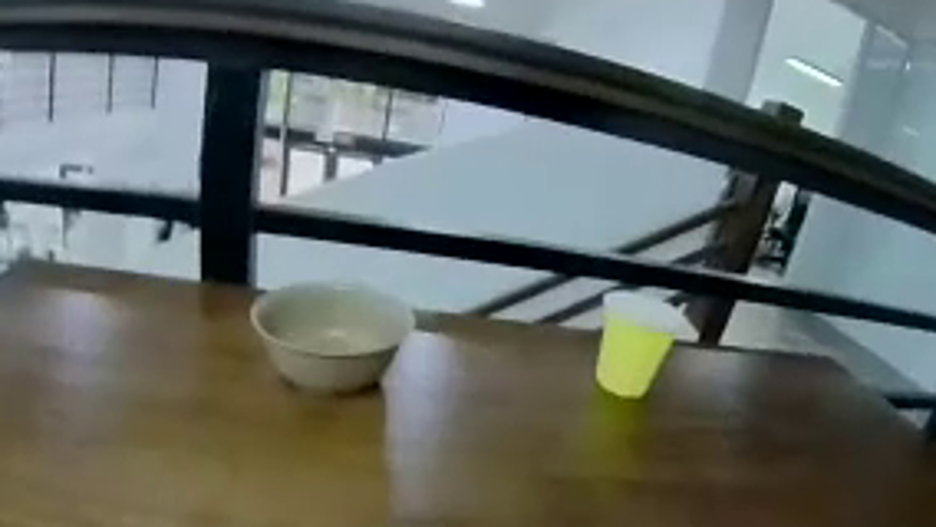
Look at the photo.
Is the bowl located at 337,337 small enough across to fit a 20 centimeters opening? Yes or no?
yes
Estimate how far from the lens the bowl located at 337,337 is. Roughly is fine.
about 41 centimeters
